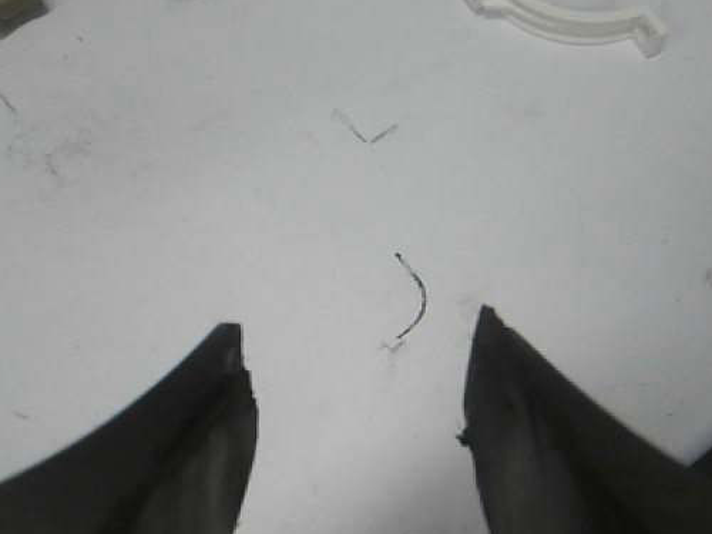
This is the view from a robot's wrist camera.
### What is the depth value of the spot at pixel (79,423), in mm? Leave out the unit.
327

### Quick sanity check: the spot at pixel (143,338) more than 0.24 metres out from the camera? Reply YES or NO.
YES.

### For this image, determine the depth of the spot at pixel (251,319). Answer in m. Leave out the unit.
0.337

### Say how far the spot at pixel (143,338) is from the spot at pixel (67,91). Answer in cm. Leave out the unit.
14.6

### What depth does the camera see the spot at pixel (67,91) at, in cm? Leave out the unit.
37.8

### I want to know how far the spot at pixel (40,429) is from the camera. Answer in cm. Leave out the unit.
32.8

